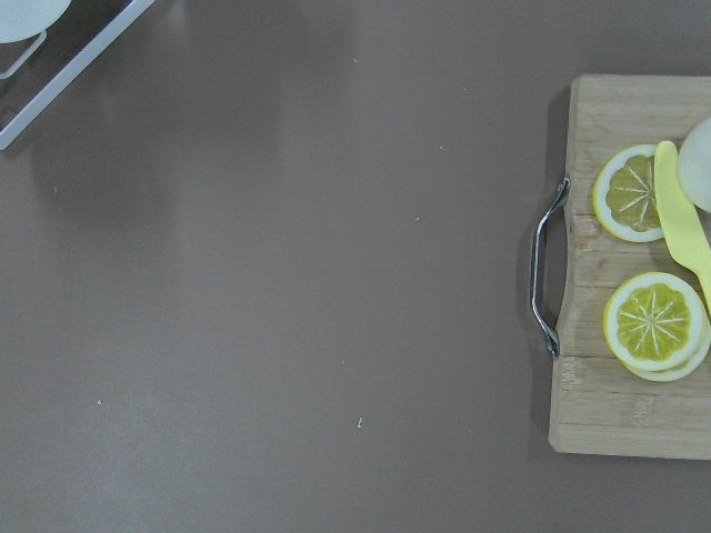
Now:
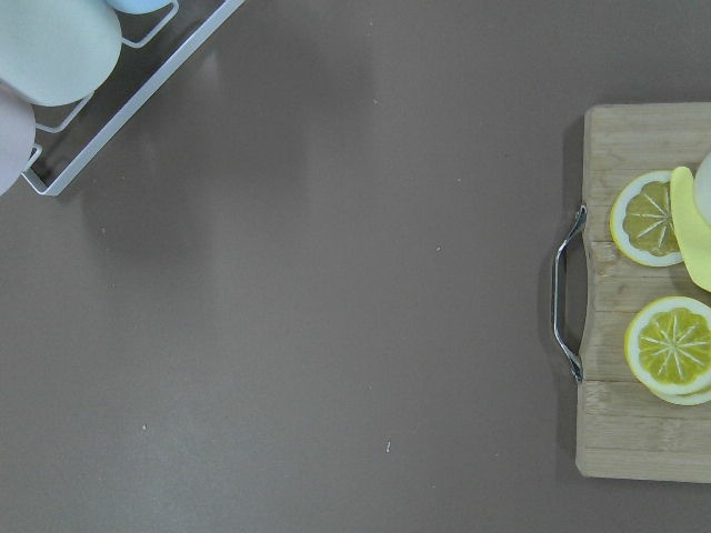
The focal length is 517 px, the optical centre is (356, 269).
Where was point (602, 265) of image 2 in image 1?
[583, 240]
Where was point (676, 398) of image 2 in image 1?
[650, 374]
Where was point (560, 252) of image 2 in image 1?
[541, 225]
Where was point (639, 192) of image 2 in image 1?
[623, 166]
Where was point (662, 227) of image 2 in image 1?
[644, 202]
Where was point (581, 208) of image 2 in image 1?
[564, 180]
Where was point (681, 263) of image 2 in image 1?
[661, 239]
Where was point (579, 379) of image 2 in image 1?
[555, 354]
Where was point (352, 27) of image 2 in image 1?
out of view
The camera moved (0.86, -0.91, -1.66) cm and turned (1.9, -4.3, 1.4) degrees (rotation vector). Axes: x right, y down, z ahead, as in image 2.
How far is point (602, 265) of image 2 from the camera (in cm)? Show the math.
In image 1: (583, 240)
Lens distortion: small
Corrected for the turn = (583, 240) rotated by (-1.9, 4.3, -1.4) degrees = (630, 250)
Shift in x = 630 − 602 = 28 px
Pixels from centre = 630 − 356 = 274 px
Depth = (focal length × move right − pixels from centre × move ahead) ÷ shift = (517 × 0.86 − 274 × (-1.66)) ÷ 28 = (444.62 − (-454.84)) ÷ 28 = 899.46 ÷ 28 = 32.1 cm
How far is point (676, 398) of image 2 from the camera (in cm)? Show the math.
In image 1: (650, 374)
Lens distortion: small
Corrected for the turn = (650, 374) rotated by (-1.9, 4.3, -1.4) degrees = (709, 389)
Shift in x = 709 − 676 = 33 px
Pixels from centre = 709 − 356 = 353 px
Depth = (focal length × move right − pixels from centre × move ahead) ÷ shift = (517 × 0.86 − 353 × (-1.66)) ÷ 33 = (444.62 − (-585.98)) ÷ 33 = 1030.6 ÷ 33 = 31.2 cm
